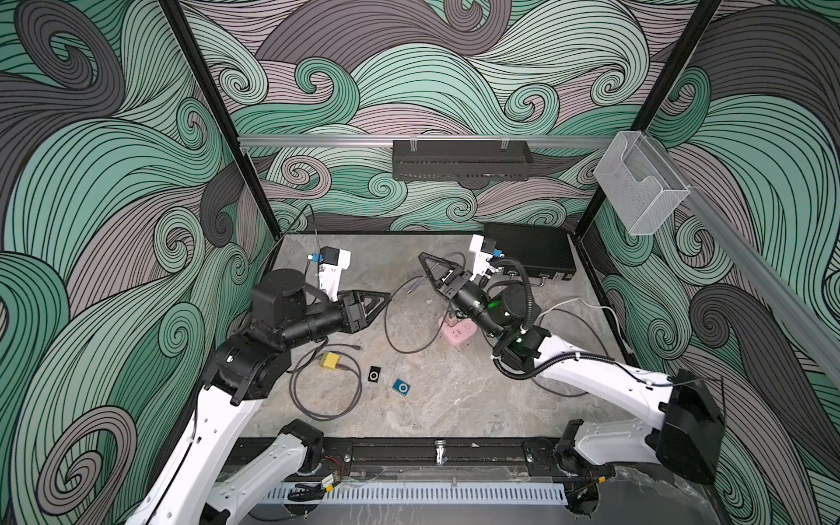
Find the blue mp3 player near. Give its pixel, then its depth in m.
(401, 386), 0.852 m
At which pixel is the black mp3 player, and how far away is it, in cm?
(374, 375), 87.3 cm
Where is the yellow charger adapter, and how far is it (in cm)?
(327, 358), 89.4 cm
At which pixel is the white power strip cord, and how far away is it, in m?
(568, 301), 0.968 m
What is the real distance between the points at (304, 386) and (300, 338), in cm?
46.3
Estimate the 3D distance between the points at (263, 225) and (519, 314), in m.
1.022
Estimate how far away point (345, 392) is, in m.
0.854
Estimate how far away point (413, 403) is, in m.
0.834
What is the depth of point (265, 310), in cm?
42.2
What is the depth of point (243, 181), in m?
1.052
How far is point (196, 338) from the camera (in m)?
0.829
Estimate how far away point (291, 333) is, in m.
0.469
